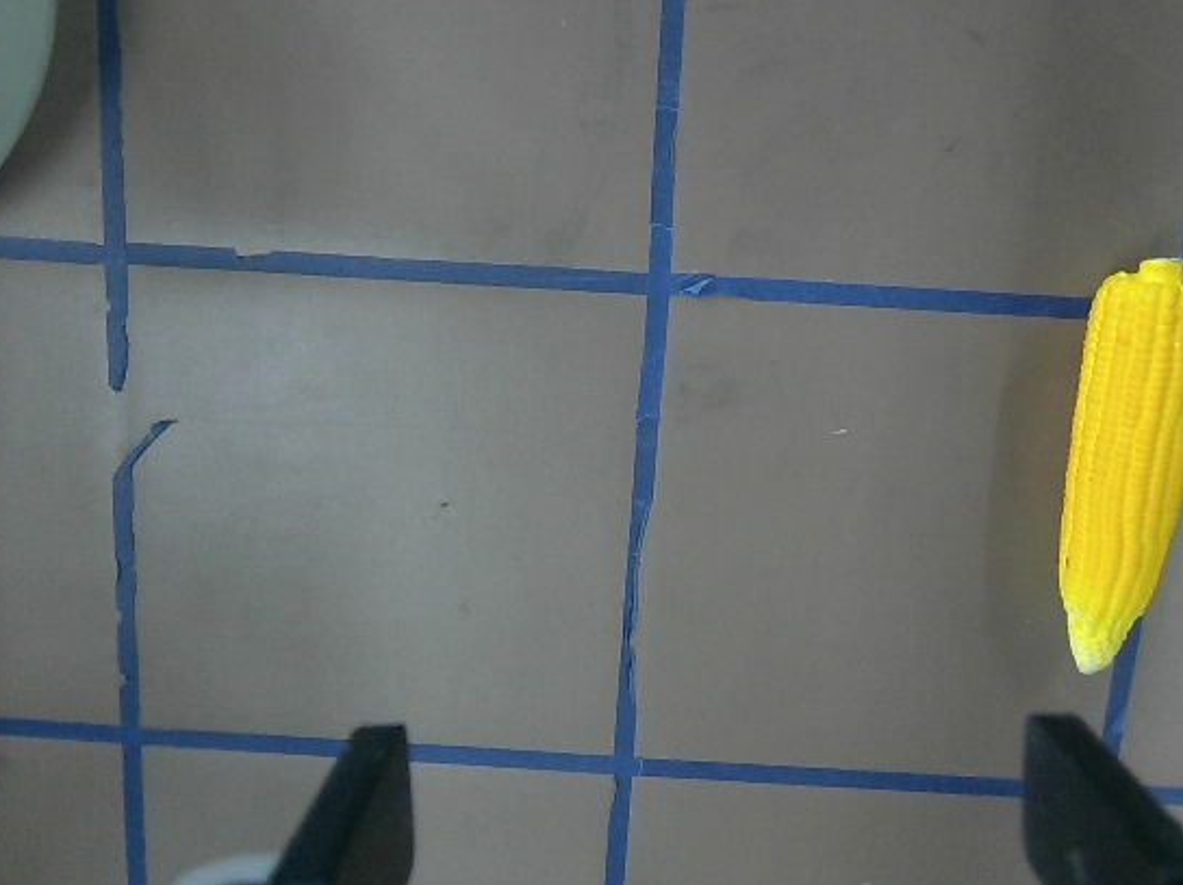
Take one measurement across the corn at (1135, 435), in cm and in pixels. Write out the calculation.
True span ≈ 18.4 cm
Edges: (1100, 666), (1163, 259)
Span in the image = √((1163 - 1100)² + (666 - 259)²) = 412 px
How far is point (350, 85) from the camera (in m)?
0.44
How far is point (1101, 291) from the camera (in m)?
0.43
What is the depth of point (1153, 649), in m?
0.48
